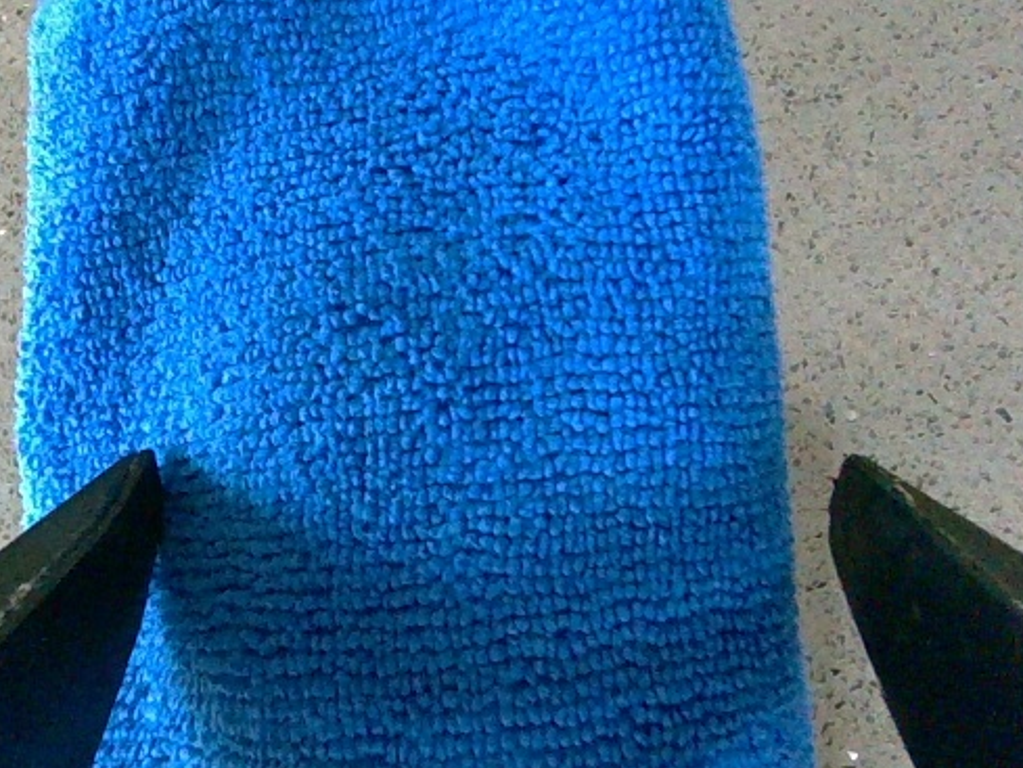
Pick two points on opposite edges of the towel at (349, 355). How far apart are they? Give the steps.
Actual size ≈ 9.1 cm
Endpoints: (18, 385), (772, 317)
Apparent size = √((772 − 18)² + (385 − 317)²) = 757 px
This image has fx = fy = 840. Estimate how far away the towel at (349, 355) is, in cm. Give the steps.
Distance from the camera = focal length × actual size / apparent size = 840 × 9.1 / 757 = 10.1 cm
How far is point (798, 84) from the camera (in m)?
0.250
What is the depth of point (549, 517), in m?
0.087
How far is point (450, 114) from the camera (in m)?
0.097
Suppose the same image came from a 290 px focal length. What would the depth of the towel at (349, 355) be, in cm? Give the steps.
Distance from the camera = focal length × actual size / apparent size = 290 × 9.1 / 757 = 3.5 cm
